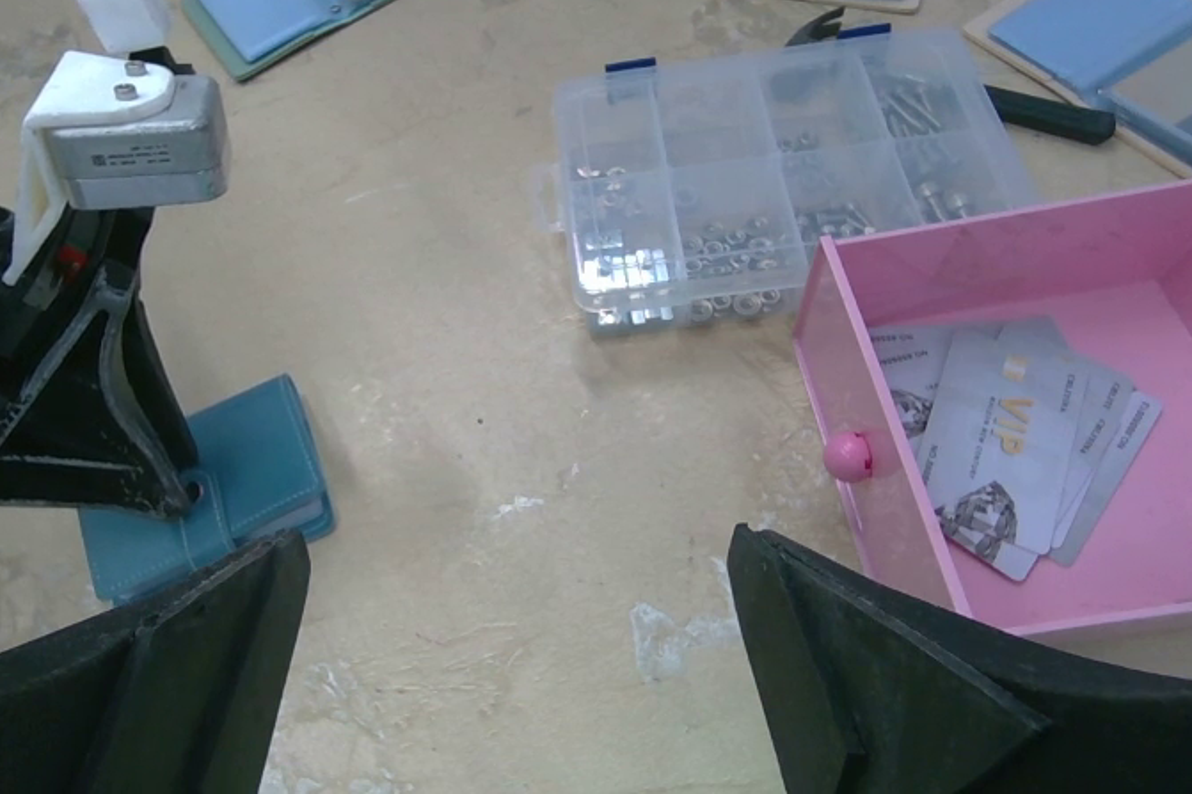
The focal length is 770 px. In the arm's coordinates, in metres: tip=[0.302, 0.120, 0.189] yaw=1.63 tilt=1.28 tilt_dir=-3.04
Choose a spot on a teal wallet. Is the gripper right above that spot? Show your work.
Teal wallet: pixel (262, 482)
Where the gripper would land: (578, 704)
Offset right in the picture ≈ -0.132 m
Offset up in the picture ≈ 0.089 m
Picture right, in the arm's axes = (cos(yaw), sin(yaw)) = (cos(1.63), sin(1.63)) = (-0.059, 0.998)
Picture up, in the arm's axes = (-sin(yaw), cos(yaw)) = (-0.998, -0.059)
Move = offset right · picture right + offset up · picture up = -0.132 · (-0.059, 0.998) + 0.089 · (-0.998, -0.059) = (-0.081, -0.137) m
Goal = tip + move = (0.302, 0.120) + (-0.081, -0.137) = (0.221, -0.017) m
Distance to move = √((-0.081)² + (-0.137)²) = 0.159 m
Lined up (within 0.02 m)? 0.159 ≥ 0.02, so no
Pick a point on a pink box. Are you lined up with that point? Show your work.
Pink box: pixel (1139, 262)
Where the gripper would land: (578, 704)
Offset right in the picture ≈ 0.250 m
Offset up in the picture ≈ 0.164 m
Picture right, in the arm's axes = (cos(yaw), sin(yaw)) = (cos(1.63), sin(1.63)) = (-0.059, 0.998)
Picture up, in the arm's axes = (-sin(yaw), cos(yaw)) = (-0.998, -0.059)
Move = offset right · picture right + offset up · picture up = 0.250 · (-0.059, 0.998) + 0.164 · (-0.998, -0.059) = (-0.178, 0.240) m
Goal = tip + move = (0.302, 0.120) + (-0.178, 0.240) = (0.124, 0.360) m
Distance to move = √((-0.178)² + 0.240²) = 0.299 m
Lined up (within 0.02 m)? 0.299 ≥ 0.02, so no
